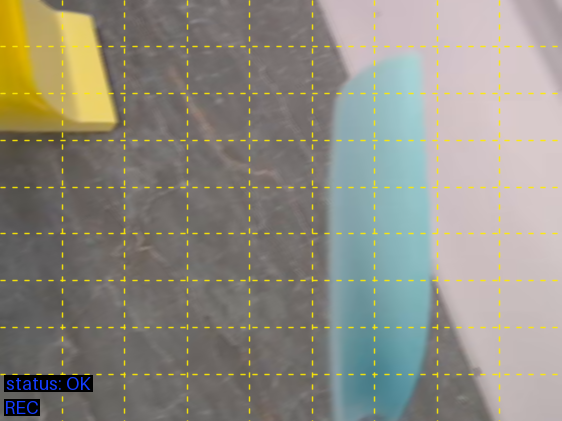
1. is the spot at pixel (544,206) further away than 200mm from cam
Yes.
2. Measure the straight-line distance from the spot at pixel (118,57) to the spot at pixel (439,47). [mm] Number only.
269
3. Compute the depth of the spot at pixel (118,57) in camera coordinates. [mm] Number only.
391
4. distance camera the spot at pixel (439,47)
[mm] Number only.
476
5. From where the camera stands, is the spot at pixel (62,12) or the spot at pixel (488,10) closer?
spot at pixel (62,12)
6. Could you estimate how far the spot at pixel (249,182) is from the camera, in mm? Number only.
413
